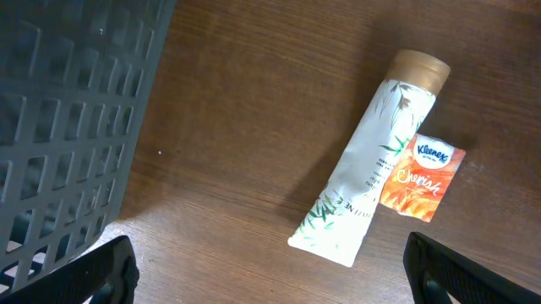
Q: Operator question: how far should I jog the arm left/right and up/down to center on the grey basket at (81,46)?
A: Shift 0.120 m to the left and 0.057 m up.
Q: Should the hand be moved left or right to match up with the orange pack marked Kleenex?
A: Confirmed: right.
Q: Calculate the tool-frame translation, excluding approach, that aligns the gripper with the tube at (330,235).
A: The alignment correction needed for the tube at (330,235) in the gripper's own frame is 0.057 m to the right and 0.116 m down.
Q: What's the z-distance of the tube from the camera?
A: The depth is 0.264 m.
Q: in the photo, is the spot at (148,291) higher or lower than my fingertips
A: The spot at (148,291) is lower in the photo.
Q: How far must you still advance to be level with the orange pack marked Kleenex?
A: Looks like 0.147 m.
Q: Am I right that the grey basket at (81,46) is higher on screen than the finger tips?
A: Yes.
